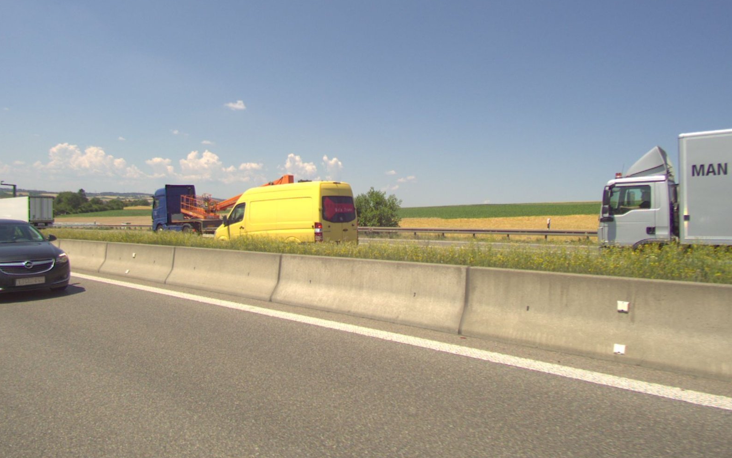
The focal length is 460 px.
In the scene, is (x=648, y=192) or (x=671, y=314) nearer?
(x=671, y=314)

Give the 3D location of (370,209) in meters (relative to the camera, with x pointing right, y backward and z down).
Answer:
(0.12, -13.38, -0.56)

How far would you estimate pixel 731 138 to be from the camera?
10.6 m

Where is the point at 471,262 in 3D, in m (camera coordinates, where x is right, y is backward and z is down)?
(1.50, -6.78, 0.47)

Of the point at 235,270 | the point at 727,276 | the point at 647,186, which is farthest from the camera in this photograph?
the point at 647,186

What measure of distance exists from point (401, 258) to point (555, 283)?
258cm

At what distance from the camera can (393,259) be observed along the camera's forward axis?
24.4ft

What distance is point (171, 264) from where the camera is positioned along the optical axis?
1010 centimetres

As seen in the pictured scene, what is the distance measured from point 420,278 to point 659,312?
2.65 meters

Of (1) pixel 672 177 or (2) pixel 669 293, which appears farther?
(1) pixel 672 177

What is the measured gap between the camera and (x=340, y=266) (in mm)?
7128

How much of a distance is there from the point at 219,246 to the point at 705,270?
8115 millimetres

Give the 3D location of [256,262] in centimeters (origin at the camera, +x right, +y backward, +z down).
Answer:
(-203, -843, 60)

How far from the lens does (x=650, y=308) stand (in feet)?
15.6

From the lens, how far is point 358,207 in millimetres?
12937

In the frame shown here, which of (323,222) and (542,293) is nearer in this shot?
(542,293)

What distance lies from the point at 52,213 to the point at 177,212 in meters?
28.3

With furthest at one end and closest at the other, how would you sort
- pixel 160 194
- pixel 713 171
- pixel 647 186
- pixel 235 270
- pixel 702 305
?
pixel 160 194 → pixel 647 186 → pixel 713 171 → pixel 235 270 → pixel 702 305

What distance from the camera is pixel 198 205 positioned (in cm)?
3166

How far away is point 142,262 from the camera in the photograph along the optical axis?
10.9 meters

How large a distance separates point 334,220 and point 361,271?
6.38 m

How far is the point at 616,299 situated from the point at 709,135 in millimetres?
8597

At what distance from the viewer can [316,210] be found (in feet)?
44.6
